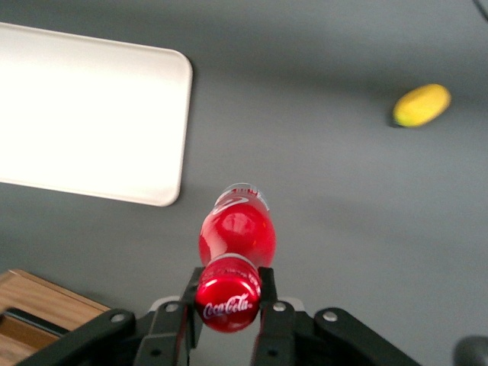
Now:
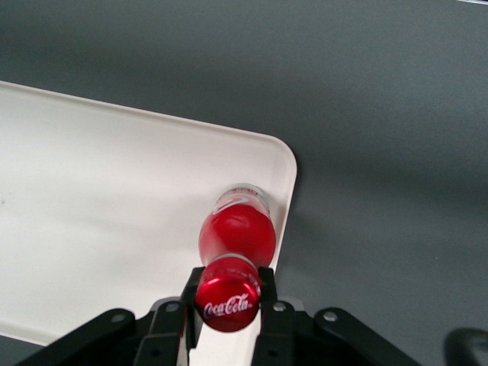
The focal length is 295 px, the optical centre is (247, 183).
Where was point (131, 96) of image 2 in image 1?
[82, 29]
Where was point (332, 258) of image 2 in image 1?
[217, 126]
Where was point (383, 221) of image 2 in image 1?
[246, 102]
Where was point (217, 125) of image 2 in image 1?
[140, 46]
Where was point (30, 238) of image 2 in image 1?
[31, 126]
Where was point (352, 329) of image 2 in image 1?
on the gripper
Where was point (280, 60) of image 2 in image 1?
[176, 0]
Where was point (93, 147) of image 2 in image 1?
[62, 65]
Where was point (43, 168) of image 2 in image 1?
[31, 81]
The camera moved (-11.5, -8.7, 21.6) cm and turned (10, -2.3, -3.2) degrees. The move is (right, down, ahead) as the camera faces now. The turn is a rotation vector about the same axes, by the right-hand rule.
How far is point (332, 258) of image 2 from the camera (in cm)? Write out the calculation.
Same point in image 1: (217, 126)
Lens distortion: small
With the camera's turn undone = (217, 126) rotated by (-10, 2.3, 3.2) degrees = (231, 177)
Shift in x = 231 - 332 = -101 px
Pixels from centre = 231 - 247 = -16 px
Depth = (focal length · move right - pixels from centre · move ahead) / shift = (295 · (-11.5) - (-16) · 21.6) / (-101) = (-3392.5 - (-345.6)) / (-101) = -3046.9 / (-101) = 30.2 cm
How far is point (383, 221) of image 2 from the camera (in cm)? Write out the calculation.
Same point in image 1: (246, 102)
Lens distortion: small
With the camera's turn undone = (246, 102) rotated by (-10, 2.3, 3.2) degrees = (261, 156)
Shift in x = 261 - 383 = -122 px
Pixels from centre = 261 - 247 = 14 px
Depth = (focal length · move right - pixels from centre · move ahead) / shift = (295 · (-11.5) - 14 · 21.6) / (-122) = (-3392.5 - 302.4) / (-122) = -3694.9 / (-122) = 30.3 cm
